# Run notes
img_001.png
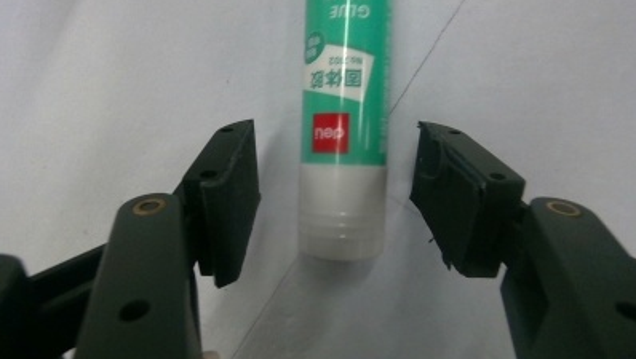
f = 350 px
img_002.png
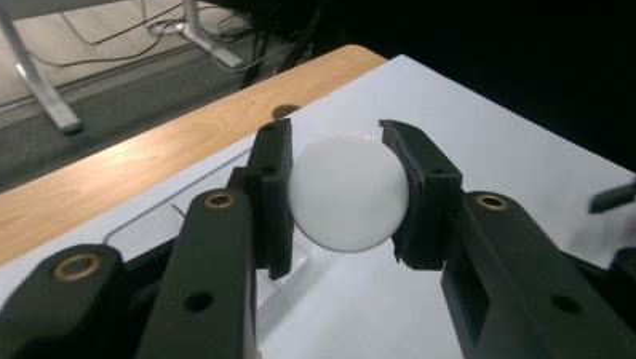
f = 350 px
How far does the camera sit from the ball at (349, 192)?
It's 93 mm away.
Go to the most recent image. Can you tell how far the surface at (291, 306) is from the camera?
The surface at (291, 306) sits about 272 mm away.
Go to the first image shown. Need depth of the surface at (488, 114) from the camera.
The depth is 110 mm.
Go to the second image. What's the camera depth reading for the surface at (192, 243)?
65 mm from the camera.
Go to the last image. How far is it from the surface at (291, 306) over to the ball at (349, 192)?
Around 206 mm.
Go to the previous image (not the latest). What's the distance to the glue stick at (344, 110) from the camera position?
Depth: 89 mm.
